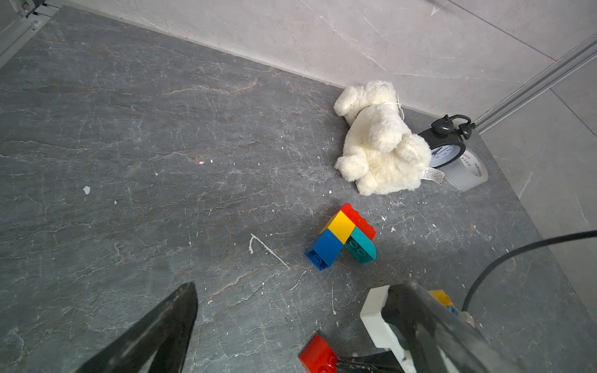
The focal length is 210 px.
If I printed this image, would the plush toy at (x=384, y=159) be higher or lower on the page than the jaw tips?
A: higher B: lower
A: higher
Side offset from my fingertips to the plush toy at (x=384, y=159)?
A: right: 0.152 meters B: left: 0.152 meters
A: right: 0.152 meters
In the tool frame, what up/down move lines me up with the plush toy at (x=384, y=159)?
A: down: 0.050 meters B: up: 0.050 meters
A: down: 0.050 meters
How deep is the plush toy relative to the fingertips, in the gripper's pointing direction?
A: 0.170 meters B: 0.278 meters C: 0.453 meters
B: 0.278 meters
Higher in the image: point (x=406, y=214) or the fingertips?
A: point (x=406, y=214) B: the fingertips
A: point (x=406, y=214)
